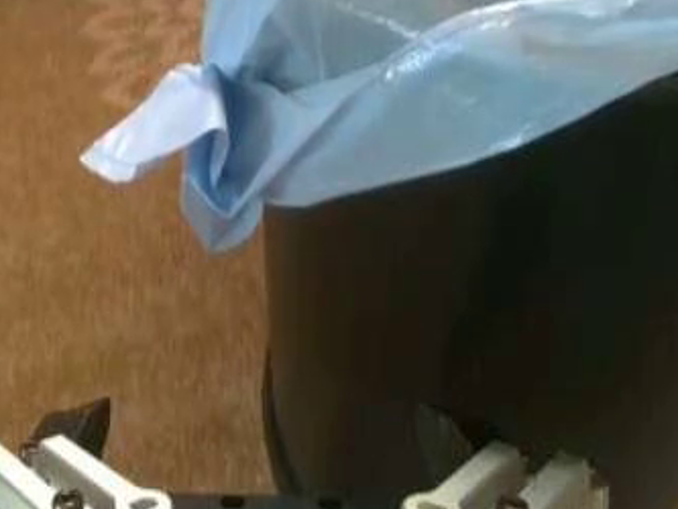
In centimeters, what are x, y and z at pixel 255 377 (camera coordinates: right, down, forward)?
(-5.4, 5.8, 42.0)

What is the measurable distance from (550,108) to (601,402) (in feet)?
0.331

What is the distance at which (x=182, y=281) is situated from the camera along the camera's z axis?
0.454 m

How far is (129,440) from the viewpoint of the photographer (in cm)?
39.2

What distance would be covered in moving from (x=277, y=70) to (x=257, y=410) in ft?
0.809

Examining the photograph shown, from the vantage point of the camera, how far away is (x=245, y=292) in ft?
1.482

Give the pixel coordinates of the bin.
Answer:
(571,296)

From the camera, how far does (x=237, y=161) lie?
0.207 metres

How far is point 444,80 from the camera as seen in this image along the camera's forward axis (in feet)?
0.563

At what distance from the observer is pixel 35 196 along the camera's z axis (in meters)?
0.487

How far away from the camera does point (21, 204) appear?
48.1 centimetres

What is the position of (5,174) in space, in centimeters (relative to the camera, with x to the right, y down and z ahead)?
(-26.8, -4.8, 49.7)

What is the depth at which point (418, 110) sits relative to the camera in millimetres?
176

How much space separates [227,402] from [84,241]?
0.151 meters

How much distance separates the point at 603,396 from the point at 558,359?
0.065ft
